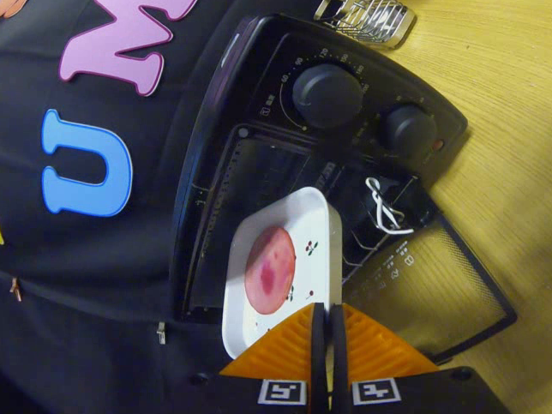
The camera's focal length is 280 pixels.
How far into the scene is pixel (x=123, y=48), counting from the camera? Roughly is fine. Approximately 503 millimetres.
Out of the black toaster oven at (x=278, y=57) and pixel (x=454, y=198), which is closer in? The black toaster oven at (x=278, y=57).
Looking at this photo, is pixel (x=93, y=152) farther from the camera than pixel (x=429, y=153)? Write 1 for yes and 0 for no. 1
